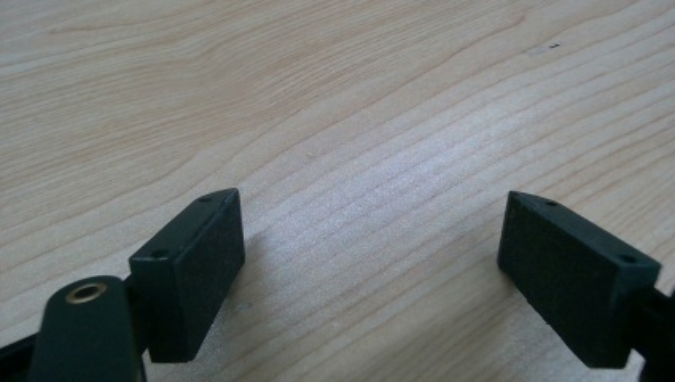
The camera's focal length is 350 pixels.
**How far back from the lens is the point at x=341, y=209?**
Approximately 0.149 m

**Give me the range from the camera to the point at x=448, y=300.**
Approximately 0.139 m

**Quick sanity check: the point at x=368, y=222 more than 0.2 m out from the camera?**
No

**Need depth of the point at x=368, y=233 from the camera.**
Approximately 0.149 m

